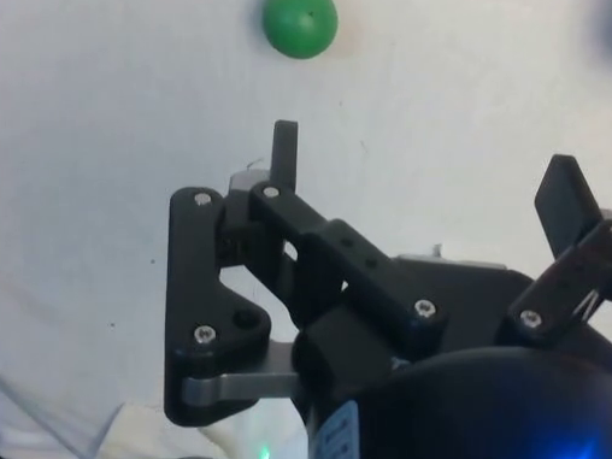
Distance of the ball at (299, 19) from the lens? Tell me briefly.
Its depth is about 0.414 m.
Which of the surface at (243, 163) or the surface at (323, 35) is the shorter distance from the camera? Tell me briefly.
The surface at (323, 35) is closest.
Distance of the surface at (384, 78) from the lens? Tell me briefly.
0.474 m, roughly.
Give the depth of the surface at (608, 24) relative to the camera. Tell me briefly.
About 0.442 m.
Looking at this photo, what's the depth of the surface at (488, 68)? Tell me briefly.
Approximately 0.465 m.
